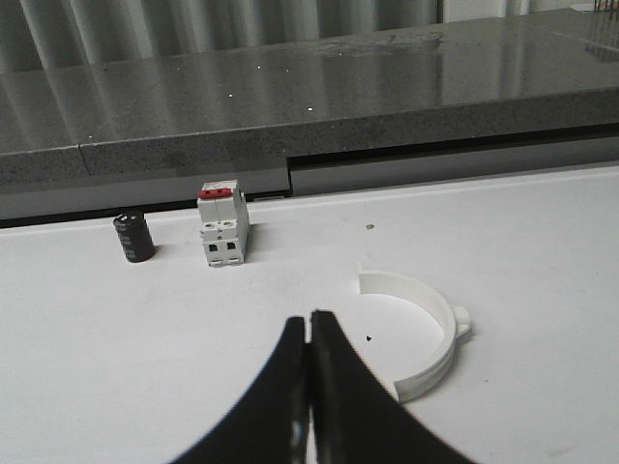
Checking the surface at 298,174 against the surface at 134,271, the farther from the camera turns out to be the surface at 298,174.
The distance of the surface at 430,247 from the surface at 100,420 is about 0.31 m.
The z-distance from the camera to the surface at 103,414 is 0.33 m.
